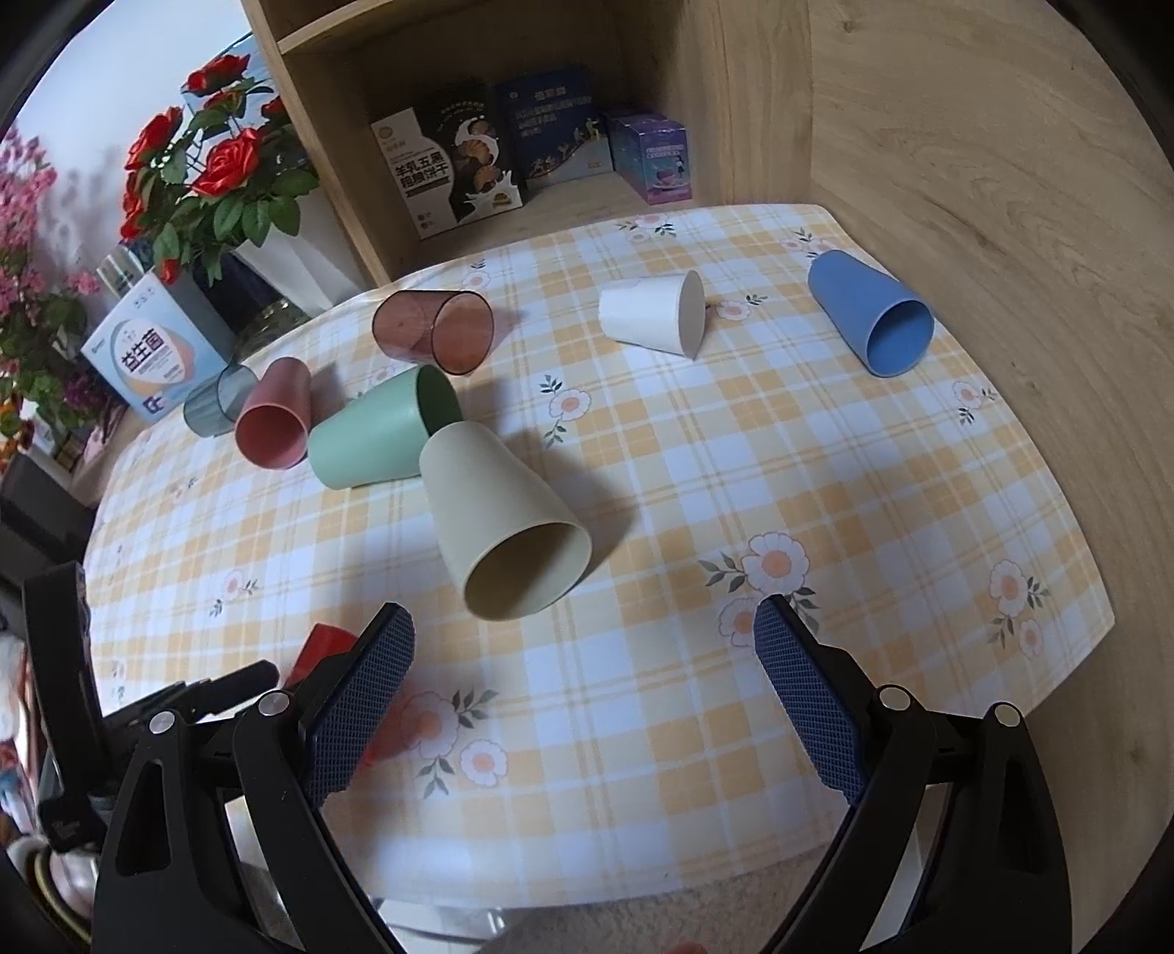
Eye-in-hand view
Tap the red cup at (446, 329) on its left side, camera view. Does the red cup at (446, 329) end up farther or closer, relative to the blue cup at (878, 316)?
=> closer
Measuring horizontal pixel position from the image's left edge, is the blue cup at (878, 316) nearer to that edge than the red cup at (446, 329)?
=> no
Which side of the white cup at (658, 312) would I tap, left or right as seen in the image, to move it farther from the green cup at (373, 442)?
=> left
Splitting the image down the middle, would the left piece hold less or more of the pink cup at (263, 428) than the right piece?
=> more
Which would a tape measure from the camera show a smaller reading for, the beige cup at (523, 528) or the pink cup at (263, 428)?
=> the beige cup
